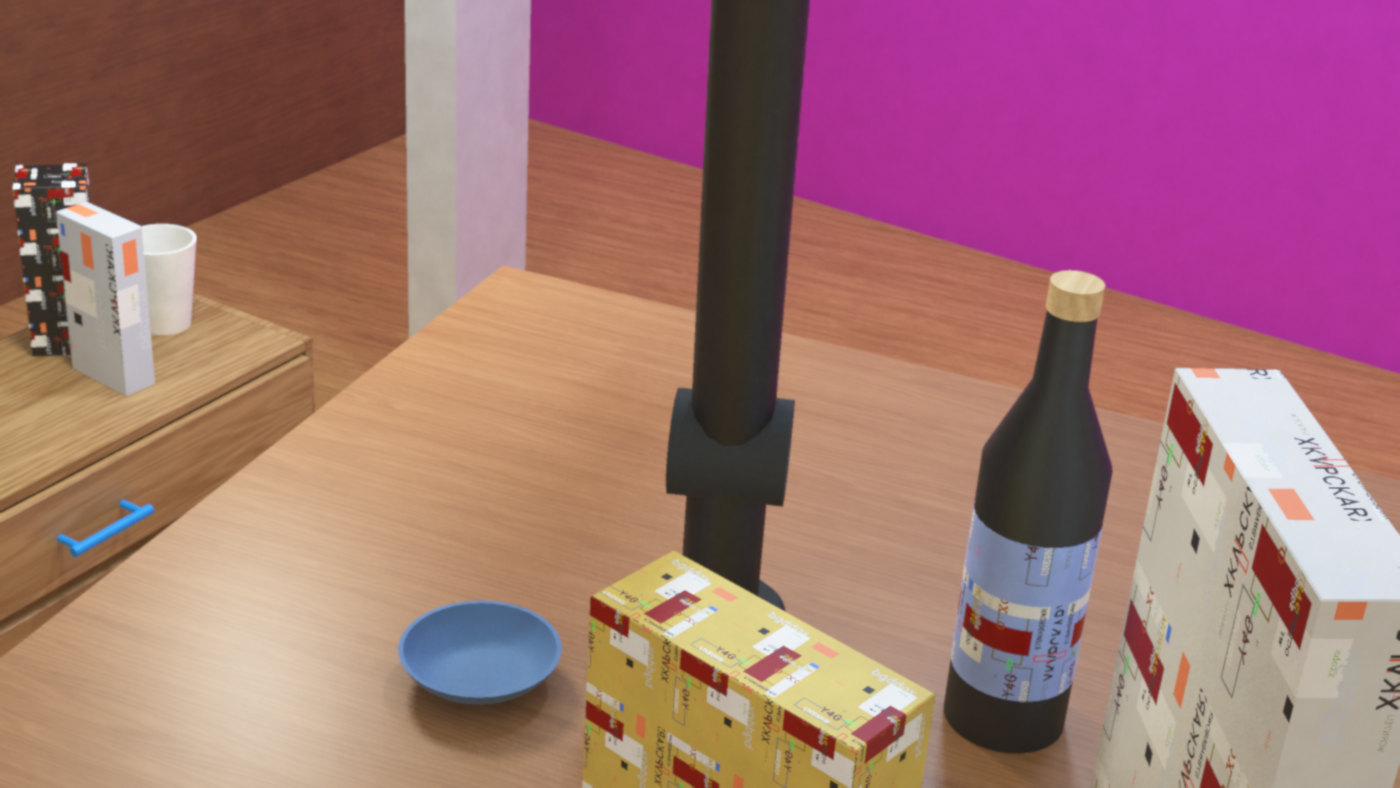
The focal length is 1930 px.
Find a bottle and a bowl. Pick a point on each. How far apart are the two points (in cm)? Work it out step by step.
Bottle: at (1033, 541), depth ≈ 110.8 cm
Bowl: at (479, 651), depth ≈ 123.2 cm
Gap across the image ≈ 34.2 cm
Depth gap = 123.2 - 110.8 = 12.4 cm
Straight-line distance = √(gap across the image² + depth gap²) = √(34.2² + 12.4²) = 36.4 cm
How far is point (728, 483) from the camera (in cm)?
116.3
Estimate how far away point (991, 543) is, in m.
1.125
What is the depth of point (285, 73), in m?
4.081
